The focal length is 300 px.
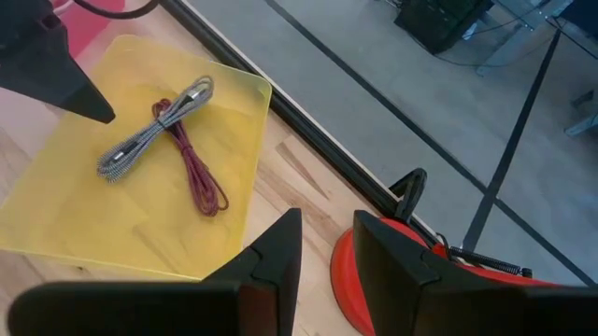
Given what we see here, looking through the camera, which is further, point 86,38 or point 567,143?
point 567,143

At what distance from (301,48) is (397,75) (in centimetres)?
71.2

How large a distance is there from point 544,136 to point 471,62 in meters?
0.829

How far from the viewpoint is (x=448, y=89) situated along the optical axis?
2.261m

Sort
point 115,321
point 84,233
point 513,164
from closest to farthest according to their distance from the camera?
1. point 115,321
2. point 84,233
3. point 513,164

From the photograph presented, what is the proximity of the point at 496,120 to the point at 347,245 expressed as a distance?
2.420 metres

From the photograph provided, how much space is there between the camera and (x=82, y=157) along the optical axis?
1.085 ft

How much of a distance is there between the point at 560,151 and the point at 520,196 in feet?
2.752

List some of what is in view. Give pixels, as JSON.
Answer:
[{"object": "dark red USB cable", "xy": [193, 168]}, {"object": "grey-and-white braided USB cable", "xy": [145, 137]}]

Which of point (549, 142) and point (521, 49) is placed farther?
point (521, 49)

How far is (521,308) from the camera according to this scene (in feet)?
0.120

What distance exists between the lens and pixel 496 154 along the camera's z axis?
2.051 metres

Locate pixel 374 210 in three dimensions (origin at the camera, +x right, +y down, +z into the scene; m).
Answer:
(0.106, 0.057, 0.432)

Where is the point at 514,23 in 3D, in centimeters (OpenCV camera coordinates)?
(193.8, -132.5, 272.9)

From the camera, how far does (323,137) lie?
447mm

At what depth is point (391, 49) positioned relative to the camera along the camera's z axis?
2273 mm

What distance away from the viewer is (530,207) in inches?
74.75

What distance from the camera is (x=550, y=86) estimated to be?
2921 mm
